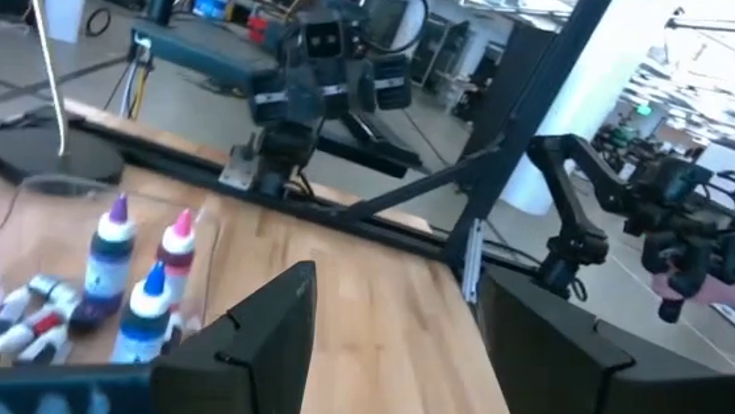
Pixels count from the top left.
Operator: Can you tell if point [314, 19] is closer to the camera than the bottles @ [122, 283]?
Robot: no
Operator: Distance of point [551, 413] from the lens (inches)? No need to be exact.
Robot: approx. 3 inches
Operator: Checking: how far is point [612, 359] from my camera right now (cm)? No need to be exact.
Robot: approx. 6 centimeters
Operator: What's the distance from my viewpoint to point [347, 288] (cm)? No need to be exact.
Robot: approx. 64 centimeters
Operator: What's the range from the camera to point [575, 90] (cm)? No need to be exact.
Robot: approx. 311 centimeters
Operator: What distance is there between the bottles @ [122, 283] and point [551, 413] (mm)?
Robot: approx. 418 millimeters
